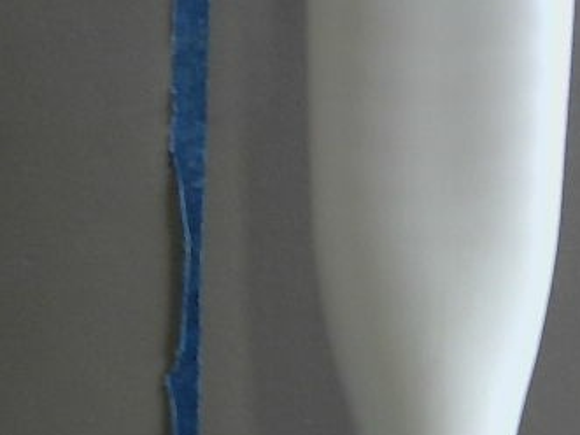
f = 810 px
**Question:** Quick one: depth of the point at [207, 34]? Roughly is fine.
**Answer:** 225 mm

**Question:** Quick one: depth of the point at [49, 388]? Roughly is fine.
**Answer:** 241 mm

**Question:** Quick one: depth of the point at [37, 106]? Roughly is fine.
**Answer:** 229 mm

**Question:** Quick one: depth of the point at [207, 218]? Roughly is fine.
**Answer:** 233 mm

